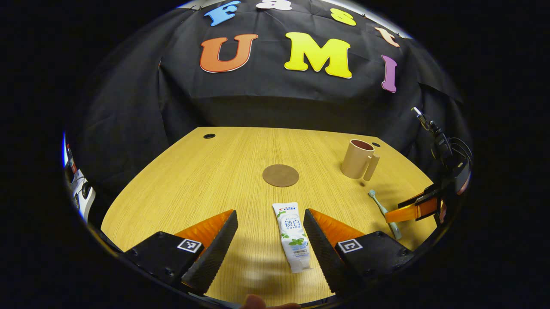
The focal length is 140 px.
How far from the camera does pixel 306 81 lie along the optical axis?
0.549m

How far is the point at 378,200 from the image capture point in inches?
9.64

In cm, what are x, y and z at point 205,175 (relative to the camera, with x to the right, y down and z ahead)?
(-17.5, 4.8, 31.7)

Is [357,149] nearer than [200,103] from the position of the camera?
Yes

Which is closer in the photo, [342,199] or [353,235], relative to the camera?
[353,235]

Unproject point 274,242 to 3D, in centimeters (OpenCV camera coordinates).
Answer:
(0.1, 14.7, 17.8)

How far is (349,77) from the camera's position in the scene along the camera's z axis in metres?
0.513

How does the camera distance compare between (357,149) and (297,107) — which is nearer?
(357,149)

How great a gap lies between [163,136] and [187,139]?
29.7 cm

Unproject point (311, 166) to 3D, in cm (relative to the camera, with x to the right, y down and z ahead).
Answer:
(10.7, 2.4, 38.1)

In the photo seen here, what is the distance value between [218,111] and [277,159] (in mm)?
445

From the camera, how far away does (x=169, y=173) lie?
0.306 meters

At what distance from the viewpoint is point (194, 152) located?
1.364 feet

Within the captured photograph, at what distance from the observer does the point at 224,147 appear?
46.0 cm

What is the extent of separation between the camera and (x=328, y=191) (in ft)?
0.935

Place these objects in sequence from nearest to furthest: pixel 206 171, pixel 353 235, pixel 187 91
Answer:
pixel 353 235
pixel 206 171
pixel 187 91

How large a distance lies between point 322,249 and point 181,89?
838 millimetres

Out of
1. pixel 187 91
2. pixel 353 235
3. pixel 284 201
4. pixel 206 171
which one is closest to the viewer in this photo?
pixel 353 235

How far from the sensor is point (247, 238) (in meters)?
0.181

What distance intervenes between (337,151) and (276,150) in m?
0.229

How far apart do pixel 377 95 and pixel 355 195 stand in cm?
72.0

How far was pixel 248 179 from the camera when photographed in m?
0.317

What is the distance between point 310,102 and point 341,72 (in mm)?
261
